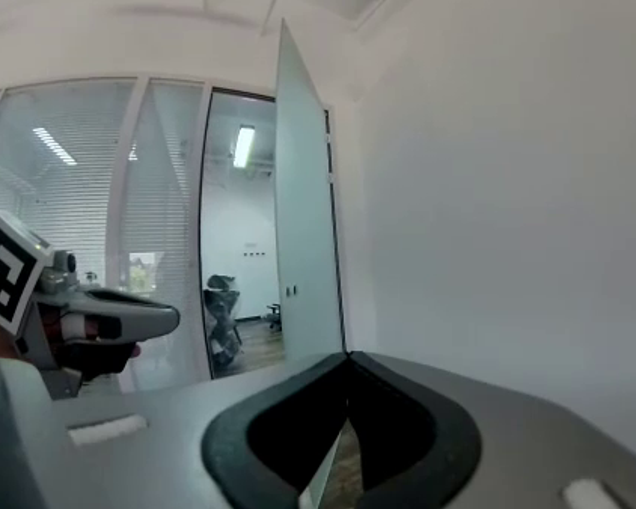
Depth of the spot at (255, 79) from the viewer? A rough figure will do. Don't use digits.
one hundred thirty centimetres

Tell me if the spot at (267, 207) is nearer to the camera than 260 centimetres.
yes

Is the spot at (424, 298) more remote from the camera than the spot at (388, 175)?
no

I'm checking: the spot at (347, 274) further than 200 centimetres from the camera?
no

